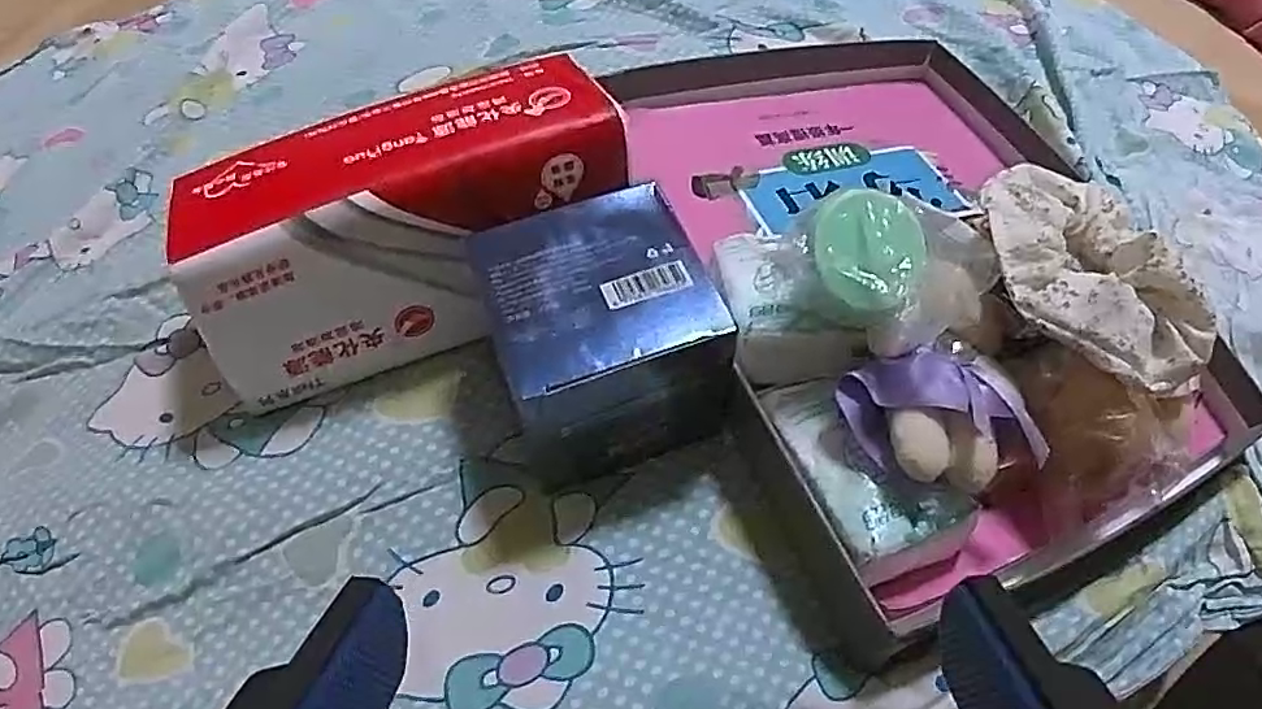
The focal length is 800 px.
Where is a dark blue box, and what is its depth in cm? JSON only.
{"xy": [603, 329], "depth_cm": 25.2}
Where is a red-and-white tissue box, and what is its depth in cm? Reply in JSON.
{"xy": [376, 218], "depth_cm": 26.1}
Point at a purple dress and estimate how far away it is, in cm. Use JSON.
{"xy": [928, 390], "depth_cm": 24.3}
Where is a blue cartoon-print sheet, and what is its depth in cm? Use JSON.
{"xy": [38, 296], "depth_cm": 31.3}
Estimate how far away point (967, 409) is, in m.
0.242
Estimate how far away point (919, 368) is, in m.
0.249
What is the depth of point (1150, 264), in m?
0.238
